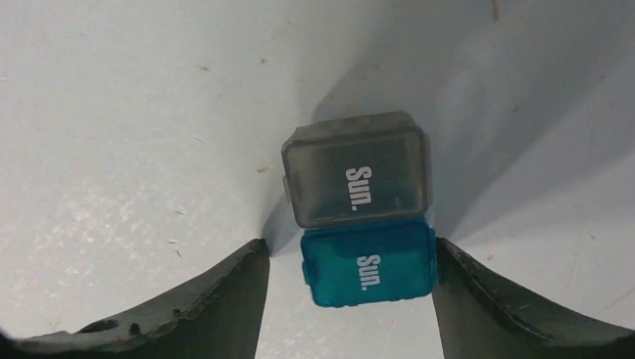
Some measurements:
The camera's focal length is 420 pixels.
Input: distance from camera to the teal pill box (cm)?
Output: ~12.4 cm.
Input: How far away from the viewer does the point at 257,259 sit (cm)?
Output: ~12.9 cm.
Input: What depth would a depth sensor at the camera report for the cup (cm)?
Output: No cup in view.
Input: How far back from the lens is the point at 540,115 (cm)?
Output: ~12.8 cm.
